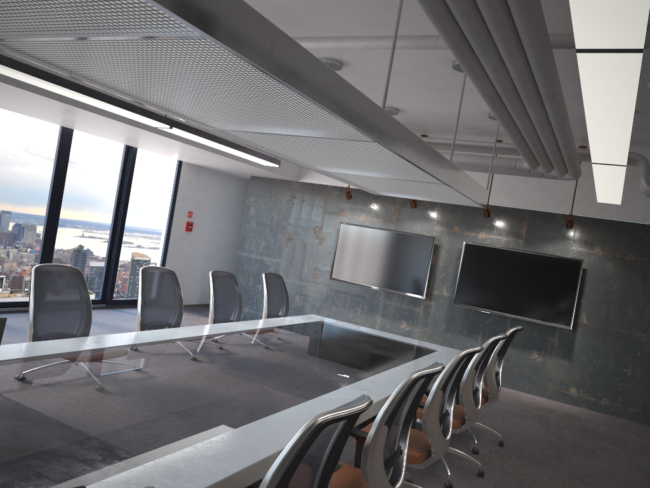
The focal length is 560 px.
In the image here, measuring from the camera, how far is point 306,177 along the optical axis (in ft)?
31.6

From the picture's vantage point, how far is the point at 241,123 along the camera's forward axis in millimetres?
3681

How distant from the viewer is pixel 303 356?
4299 millimetres

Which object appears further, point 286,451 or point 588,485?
point 588,485

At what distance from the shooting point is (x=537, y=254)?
7769mm

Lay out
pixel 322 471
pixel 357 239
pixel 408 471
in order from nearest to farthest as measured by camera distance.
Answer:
pixel 322 471 → pixel 408 471 → pixel 357 239

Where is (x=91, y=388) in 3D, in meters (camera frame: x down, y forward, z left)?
(0.71, 2.77, 1.15)

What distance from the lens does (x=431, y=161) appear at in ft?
14.2

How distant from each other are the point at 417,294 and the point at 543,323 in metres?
1.81

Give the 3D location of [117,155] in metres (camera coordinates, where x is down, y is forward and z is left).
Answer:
(-1.36, 8.65, 3.19)

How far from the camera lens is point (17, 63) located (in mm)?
3983

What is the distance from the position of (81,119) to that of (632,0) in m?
6.18

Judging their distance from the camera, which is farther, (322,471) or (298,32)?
(298,32)

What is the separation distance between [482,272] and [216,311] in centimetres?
424

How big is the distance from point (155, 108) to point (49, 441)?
215 cm

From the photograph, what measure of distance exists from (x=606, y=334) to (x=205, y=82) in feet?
21.9

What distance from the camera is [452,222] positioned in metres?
8.45

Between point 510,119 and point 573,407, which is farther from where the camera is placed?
point 573,407

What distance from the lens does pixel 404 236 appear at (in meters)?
8.65

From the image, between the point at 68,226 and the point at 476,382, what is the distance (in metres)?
6.18

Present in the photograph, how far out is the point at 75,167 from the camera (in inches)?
316

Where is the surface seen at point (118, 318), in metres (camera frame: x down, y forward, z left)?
(1.08, 8.19, 3.01)

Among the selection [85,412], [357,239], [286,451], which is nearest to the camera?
[286,451]
